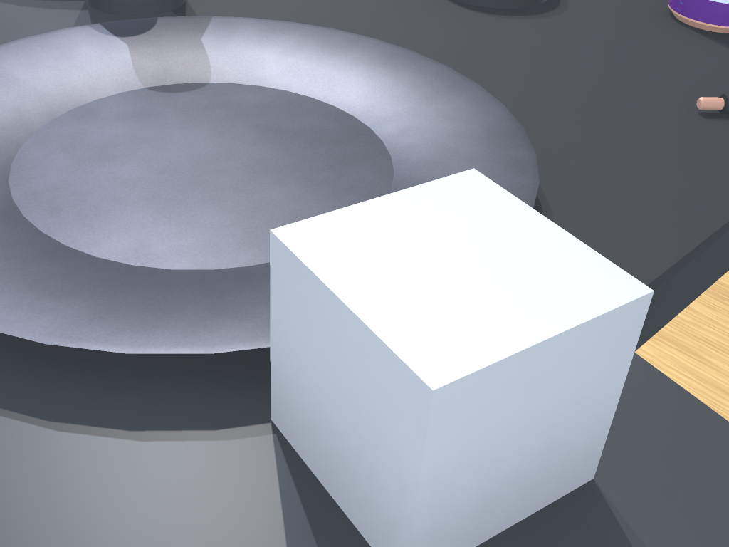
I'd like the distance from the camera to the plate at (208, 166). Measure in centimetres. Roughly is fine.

About 31 centimeters

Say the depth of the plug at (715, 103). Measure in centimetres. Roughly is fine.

About 38 centimeters

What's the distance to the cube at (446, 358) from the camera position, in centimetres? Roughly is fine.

About 15 centimeters

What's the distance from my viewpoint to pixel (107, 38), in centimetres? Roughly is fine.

About 38 centimeters

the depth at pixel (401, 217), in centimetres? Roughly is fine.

About 19 centimeters

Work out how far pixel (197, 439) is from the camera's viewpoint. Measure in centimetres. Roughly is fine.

About 21 centimeters

